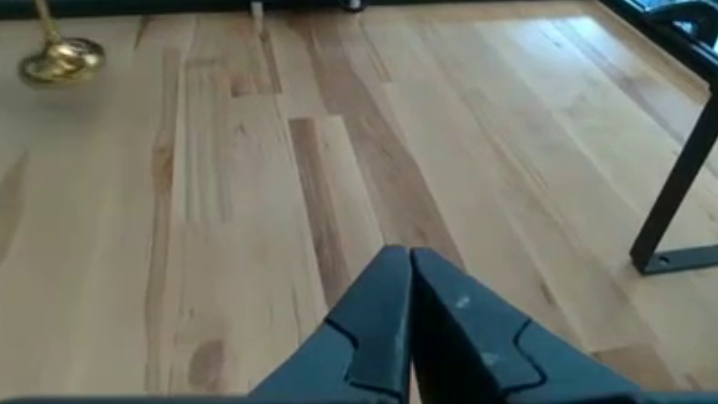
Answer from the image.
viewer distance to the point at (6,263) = 34.3 cm
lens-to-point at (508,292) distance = 34.6 cm
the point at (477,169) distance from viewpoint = 43.5 cm
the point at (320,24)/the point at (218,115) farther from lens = The point at (320,24)
